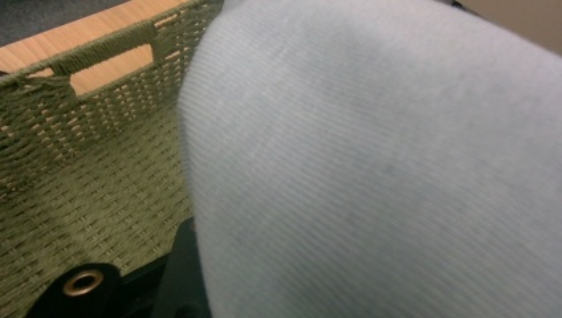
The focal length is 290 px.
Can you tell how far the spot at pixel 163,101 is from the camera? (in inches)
I'd say 13.7 in.

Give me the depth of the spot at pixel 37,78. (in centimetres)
The camera is 21.7 cm from the spot at pixel 37,78.

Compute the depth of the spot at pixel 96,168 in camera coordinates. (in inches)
The depth is 11.6 in.

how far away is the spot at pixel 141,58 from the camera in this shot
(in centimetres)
That's 38.6 cm.

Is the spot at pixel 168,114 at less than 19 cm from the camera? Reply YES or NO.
NO

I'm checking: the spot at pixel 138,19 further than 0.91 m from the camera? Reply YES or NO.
NO

